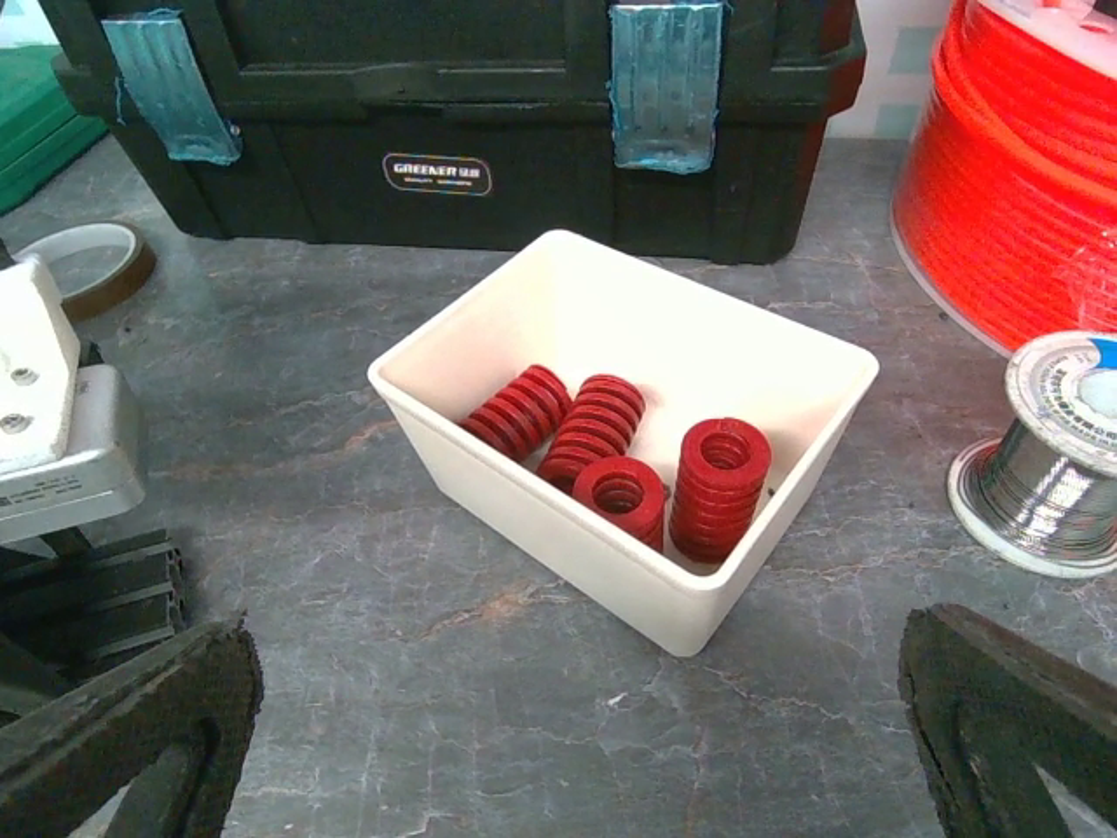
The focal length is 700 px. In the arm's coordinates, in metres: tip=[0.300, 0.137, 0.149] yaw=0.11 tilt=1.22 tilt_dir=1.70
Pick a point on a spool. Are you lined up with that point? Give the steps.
Spool: at (1034, 493)
Spot straight below the gripper: below the image
Error right in the image ≈ 0.162 m
Error up in the image ≈ 0.109 m
Image right, in the arm's axes = (cos(yaw), sin(yaw)) = (cos(0.11), sin(0.11)) = (0.994, 0.110)
Image up, in the arm's axes = (-sin(yaw), cos(yaw)) = (-0.110, 0.994)
Move = error right * image right + error up * image up = 0.162 * (0.994, 0.110) + 0.109 * (-0.110, 0.994) = (0.149, 0.126) m
Target = tip + move = (0.300, 0.137) + (0.149, 0.126) = (0.449, 0.263) m
Length of the move = sqrt(0.149^2 + 0.126^2) = 0.195 m
Lined up (within 0.02 m)? 0.195 >= 0.02, so no
